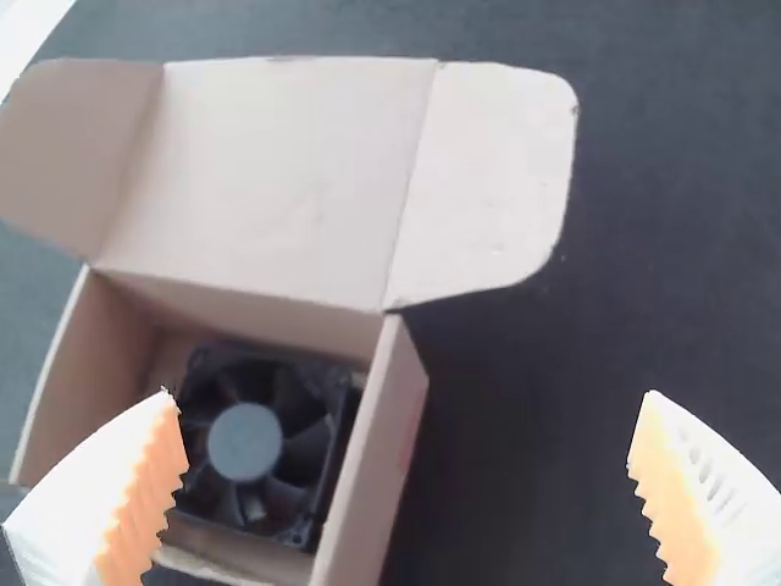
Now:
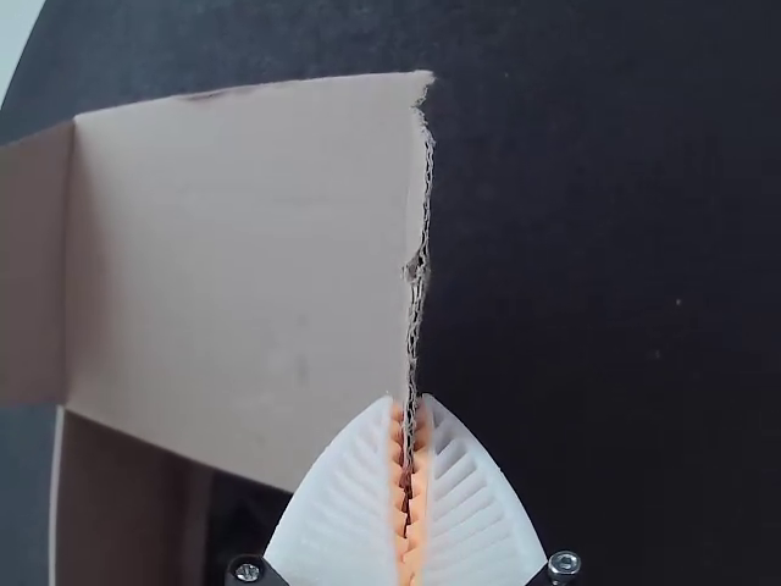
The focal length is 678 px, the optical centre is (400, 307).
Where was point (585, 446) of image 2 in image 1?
[489, 351]
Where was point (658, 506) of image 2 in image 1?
[546, 396]
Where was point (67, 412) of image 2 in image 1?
[92, 269]
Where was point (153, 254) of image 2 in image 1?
[212, 149]
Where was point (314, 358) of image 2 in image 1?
[331, 210]
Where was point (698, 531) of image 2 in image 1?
[579, 417]
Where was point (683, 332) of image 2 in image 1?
[564, 279]
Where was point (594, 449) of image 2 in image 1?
[496, 354]
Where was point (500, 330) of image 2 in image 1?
hidden
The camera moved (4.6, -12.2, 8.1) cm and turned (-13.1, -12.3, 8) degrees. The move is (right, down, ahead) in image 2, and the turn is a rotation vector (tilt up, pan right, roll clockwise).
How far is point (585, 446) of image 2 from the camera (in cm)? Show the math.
In image 1: (489, 351)
Lens distortion: too large to triangulate
Estimated depth ≈ 25.0 cm
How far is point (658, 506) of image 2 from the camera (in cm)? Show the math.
In image 1: (546, 396)
Lens distortion: too large to triangulate
Estimated depth ≈ 23.2 cm
